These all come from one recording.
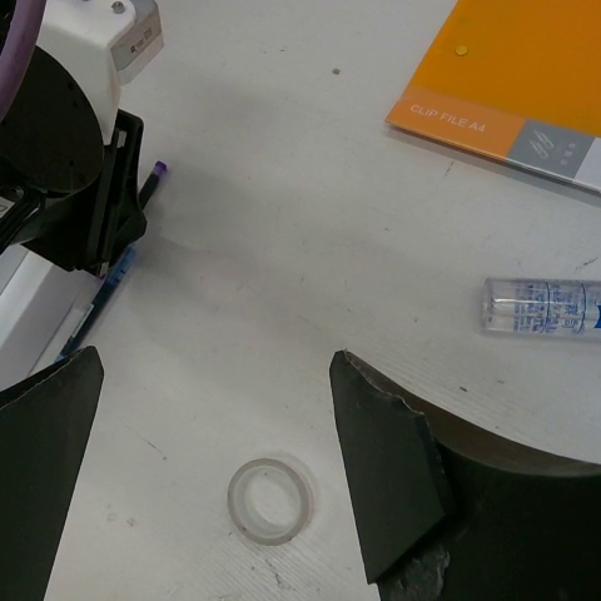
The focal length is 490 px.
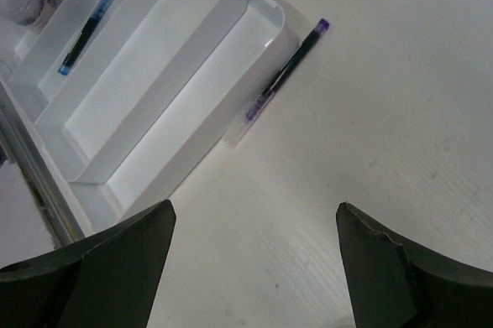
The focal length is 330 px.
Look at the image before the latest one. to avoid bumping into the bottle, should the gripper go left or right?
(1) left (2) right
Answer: 1
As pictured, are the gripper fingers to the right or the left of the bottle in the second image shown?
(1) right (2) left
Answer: 1
